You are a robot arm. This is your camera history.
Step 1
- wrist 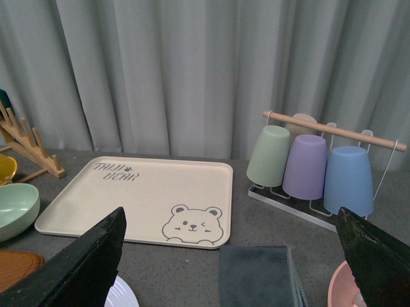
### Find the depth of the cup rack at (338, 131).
45.8 centimeters.

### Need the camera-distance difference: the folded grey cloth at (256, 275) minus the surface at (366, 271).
30.2 centimeters.

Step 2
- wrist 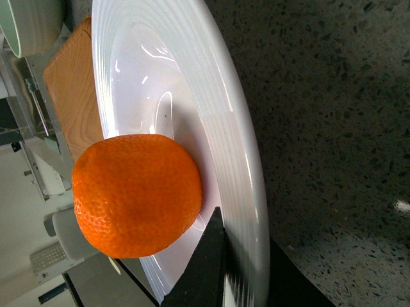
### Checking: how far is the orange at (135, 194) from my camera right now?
12.2 centimeters.

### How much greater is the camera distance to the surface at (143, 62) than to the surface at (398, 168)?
7.0 centimeters.

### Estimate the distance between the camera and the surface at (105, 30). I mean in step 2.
14.8 centimeters.

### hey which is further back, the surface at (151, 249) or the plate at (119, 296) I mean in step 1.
The surface at (151, 249).

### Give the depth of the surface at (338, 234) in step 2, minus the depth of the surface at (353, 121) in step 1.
-51.6 centimeters.

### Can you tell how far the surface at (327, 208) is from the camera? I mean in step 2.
10.7 centimeters.

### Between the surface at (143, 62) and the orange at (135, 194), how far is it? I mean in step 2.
8.1 centimeters.

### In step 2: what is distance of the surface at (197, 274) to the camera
6.6 centimeters.

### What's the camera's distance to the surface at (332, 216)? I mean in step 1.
49.1 centimeters.

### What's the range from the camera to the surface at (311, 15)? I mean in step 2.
8.8 centimeters.

